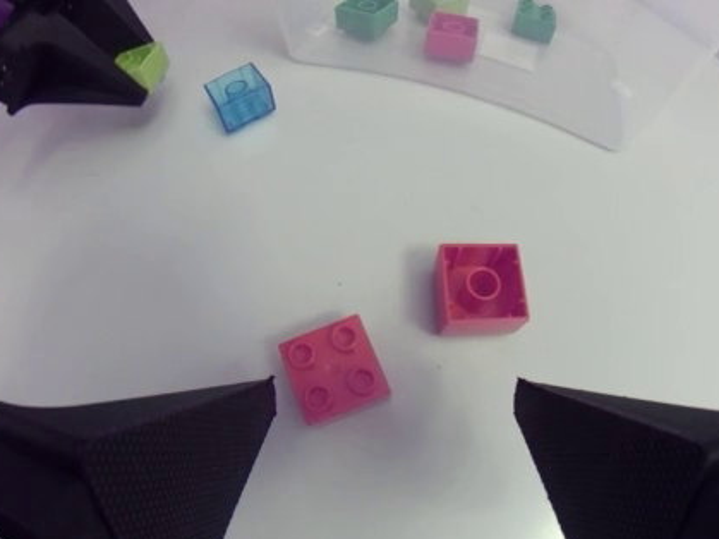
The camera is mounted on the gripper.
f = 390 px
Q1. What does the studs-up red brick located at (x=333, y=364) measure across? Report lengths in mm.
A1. That'd be about 32 mm.

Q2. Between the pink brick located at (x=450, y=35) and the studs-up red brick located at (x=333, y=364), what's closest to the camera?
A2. That's the studs-up red brick.

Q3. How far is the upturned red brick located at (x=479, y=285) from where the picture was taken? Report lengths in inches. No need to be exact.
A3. Roughly 6 in.

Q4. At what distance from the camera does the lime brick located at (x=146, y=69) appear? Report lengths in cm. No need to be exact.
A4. The camera is 15 cm from the lime brick located at (x=146, y=69).

